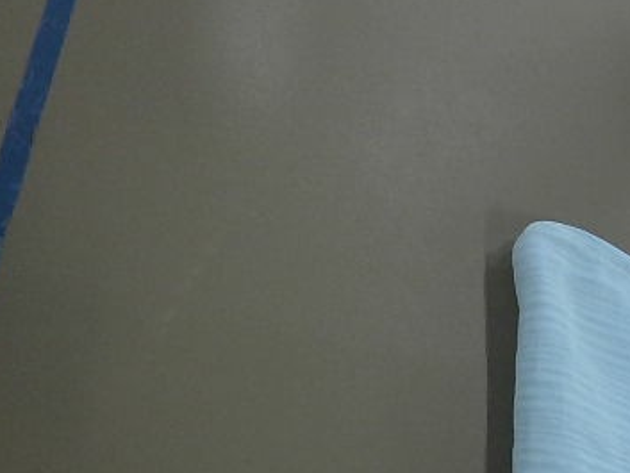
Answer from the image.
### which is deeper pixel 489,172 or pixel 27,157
pixel 489,172

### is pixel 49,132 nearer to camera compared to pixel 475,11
yes

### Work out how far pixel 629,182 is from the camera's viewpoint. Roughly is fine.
43 centimetres

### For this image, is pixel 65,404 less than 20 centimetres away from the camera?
no

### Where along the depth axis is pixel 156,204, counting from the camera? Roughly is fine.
33 centimetres

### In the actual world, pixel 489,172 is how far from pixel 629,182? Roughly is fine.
9 centimetres

